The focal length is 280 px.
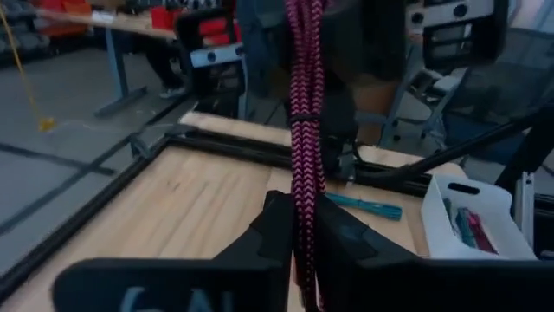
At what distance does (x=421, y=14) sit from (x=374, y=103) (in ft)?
7.737

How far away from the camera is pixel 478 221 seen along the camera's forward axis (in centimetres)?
54.0

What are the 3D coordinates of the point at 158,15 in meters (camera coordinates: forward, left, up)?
(2.078, 0.899, 1.073)

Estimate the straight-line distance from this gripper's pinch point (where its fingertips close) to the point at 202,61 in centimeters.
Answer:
13.3

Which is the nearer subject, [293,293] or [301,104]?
[301,104]

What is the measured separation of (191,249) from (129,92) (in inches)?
113.77

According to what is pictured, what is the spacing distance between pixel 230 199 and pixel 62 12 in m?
2.458

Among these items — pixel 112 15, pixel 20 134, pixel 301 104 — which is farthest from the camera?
pixel 112 15

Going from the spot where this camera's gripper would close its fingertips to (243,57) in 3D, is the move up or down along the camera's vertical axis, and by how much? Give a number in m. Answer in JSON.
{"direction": "up", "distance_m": 0.084}

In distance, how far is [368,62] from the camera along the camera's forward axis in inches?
5.45

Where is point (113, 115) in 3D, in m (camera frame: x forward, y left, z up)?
(2.508, 1.489, 0.388)

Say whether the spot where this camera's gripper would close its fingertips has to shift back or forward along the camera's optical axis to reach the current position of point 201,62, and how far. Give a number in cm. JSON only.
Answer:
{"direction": "forward", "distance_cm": 8.1}

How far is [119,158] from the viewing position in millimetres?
2016

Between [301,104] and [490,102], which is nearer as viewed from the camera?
[301,104]

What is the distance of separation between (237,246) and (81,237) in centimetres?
46.7

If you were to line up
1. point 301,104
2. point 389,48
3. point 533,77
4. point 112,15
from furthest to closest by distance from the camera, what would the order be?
point 112,15 > point 533,77 > point 389,48 > point 301,104

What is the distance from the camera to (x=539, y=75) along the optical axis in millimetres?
1826

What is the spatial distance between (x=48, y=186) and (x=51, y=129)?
0.754 m

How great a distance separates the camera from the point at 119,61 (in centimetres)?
248.7

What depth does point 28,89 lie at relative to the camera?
2.613 meters

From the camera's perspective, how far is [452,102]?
204.6 centimetres

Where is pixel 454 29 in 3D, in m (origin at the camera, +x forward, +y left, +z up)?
(0.160, -0.101, 0.074)

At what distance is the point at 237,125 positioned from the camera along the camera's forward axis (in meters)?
0.768

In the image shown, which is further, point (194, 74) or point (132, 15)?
point (132, 15)

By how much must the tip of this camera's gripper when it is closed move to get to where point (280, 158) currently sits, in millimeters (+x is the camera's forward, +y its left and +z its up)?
(534, 8, 21)

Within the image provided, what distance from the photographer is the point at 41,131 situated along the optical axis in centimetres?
215.4

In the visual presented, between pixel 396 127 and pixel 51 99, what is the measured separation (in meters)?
3.323
